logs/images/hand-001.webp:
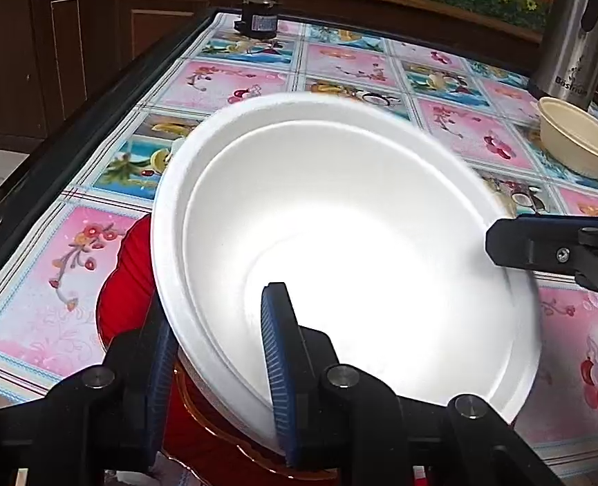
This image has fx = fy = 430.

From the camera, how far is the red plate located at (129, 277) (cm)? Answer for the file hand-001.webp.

18.2 centimetres

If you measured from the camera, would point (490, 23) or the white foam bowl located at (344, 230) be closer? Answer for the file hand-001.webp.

The white foam bowl located at (344, 230)

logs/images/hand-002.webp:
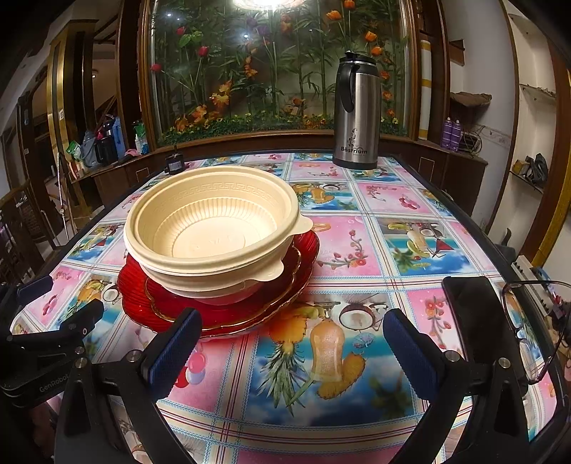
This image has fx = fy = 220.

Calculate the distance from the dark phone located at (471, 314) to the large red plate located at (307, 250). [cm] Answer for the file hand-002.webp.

19.0 centimetres

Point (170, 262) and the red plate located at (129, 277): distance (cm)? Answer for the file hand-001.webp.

8.7 centimetres

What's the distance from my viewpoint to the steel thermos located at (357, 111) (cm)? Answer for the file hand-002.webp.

44.1 centimetres

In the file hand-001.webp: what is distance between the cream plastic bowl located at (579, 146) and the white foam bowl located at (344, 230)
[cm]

39.5 centimetres

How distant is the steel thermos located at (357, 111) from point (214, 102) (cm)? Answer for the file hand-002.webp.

110.4 centimetres

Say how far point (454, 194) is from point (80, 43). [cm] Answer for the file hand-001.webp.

154.3 centimetres

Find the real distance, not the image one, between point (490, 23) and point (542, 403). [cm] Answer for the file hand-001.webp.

142.4 centimetres

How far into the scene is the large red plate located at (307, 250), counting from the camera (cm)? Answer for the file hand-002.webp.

21.9 centimetres

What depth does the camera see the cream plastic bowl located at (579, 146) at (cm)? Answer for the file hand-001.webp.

41.1 centimetres

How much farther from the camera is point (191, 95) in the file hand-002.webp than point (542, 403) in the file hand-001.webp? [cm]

89.1 centimetres

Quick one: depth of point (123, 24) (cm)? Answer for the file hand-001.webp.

126.4 centimetres

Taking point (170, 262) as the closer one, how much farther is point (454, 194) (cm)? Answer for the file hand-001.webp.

7.7 centimetres

